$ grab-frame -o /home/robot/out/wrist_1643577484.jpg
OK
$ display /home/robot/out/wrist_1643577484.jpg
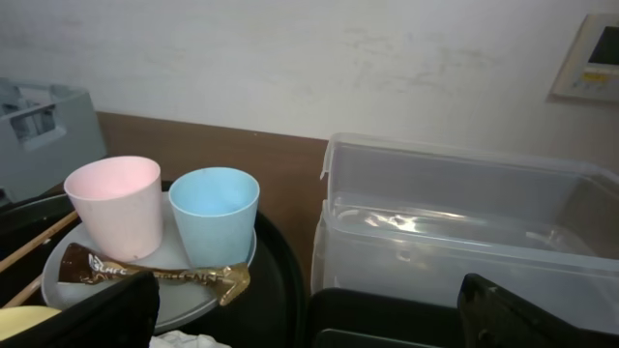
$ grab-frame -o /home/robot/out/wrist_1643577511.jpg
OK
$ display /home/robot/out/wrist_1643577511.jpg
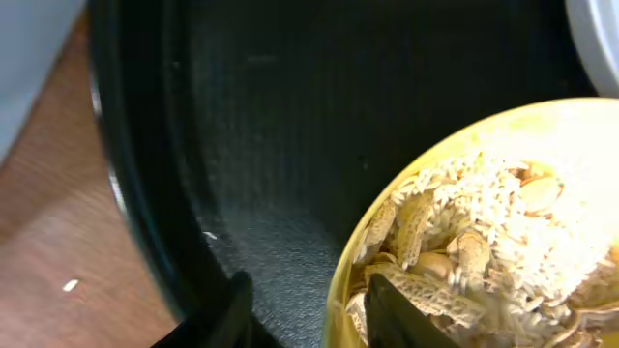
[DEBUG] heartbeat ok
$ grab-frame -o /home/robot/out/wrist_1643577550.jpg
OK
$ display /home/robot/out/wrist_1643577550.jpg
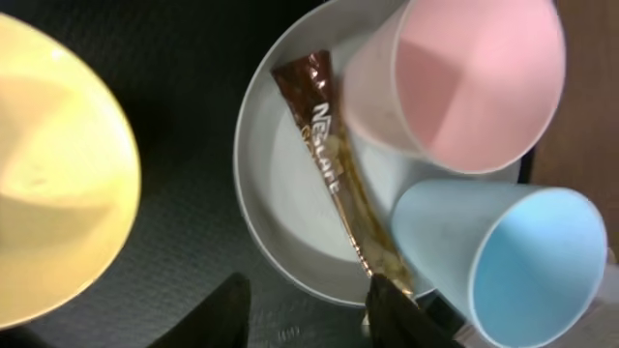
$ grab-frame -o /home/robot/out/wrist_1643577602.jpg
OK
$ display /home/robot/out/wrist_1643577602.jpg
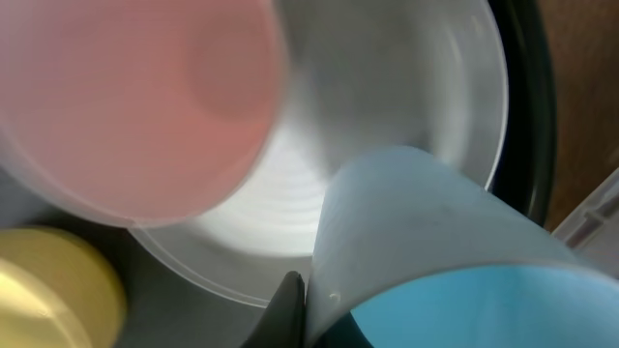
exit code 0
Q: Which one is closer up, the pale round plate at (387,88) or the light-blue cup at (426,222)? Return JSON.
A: {"estimate": "light-blue cup"}
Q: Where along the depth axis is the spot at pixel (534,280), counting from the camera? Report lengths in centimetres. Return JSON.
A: {"estimate_cm": 8.8}
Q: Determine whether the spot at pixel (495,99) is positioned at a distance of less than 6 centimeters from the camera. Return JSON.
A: {"estimate": false}
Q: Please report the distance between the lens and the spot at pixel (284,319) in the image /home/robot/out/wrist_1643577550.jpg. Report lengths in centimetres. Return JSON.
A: {"estimate_cm": 20.6}
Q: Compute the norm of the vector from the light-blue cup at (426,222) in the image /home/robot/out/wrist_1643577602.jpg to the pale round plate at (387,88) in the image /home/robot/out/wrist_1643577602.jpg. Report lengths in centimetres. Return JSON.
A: {"estimate_cm": 9.2}
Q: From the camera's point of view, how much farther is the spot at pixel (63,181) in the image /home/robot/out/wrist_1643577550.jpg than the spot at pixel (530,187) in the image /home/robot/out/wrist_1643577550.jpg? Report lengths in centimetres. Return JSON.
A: {"estimate_cm": 2.7}
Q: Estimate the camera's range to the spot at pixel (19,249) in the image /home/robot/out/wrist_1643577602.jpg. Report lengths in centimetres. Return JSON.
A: {"estimate_cm": 15.9}
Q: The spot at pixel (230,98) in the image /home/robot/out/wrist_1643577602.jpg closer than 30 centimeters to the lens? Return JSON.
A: {"estimate": true}
